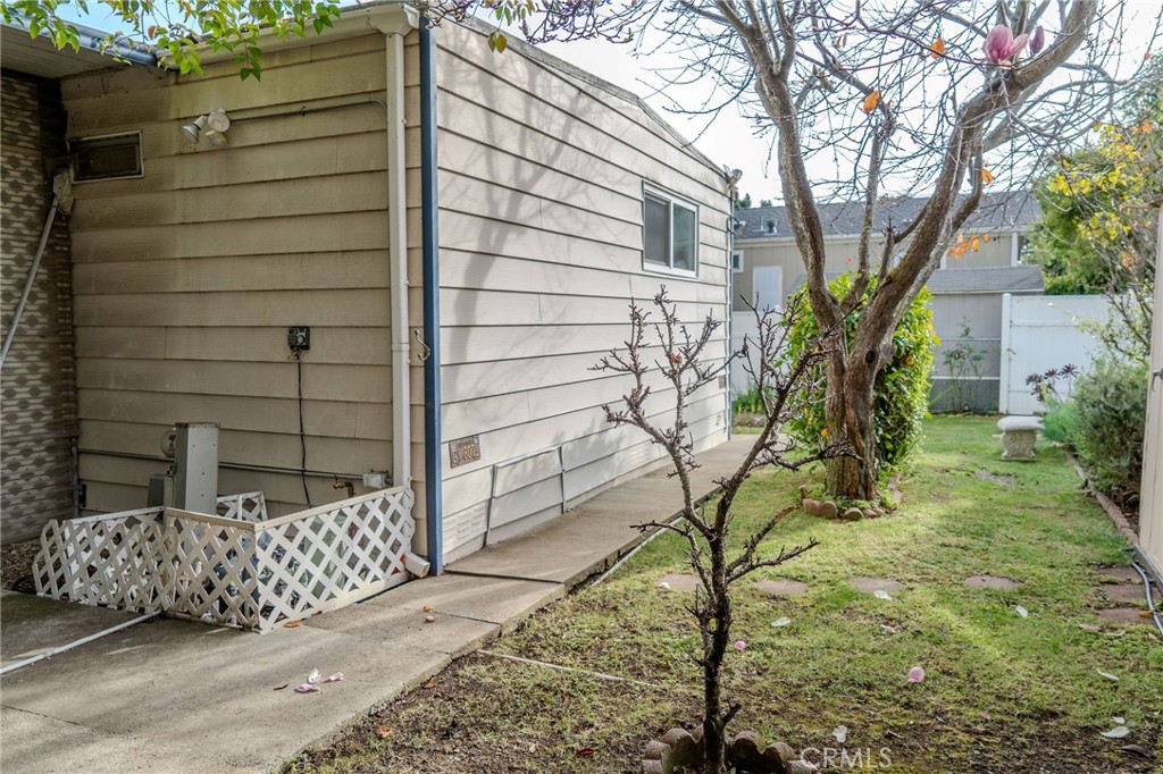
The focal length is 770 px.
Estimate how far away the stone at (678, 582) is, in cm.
412.1
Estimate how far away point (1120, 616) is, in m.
3.618
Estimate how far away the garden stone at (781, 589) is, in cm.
404.1
